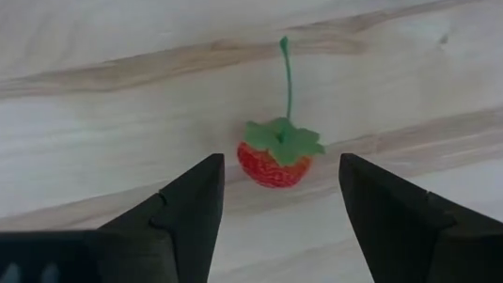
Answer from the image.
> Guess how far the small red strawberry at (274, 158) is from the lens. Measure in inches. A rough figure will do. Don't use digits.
four inches
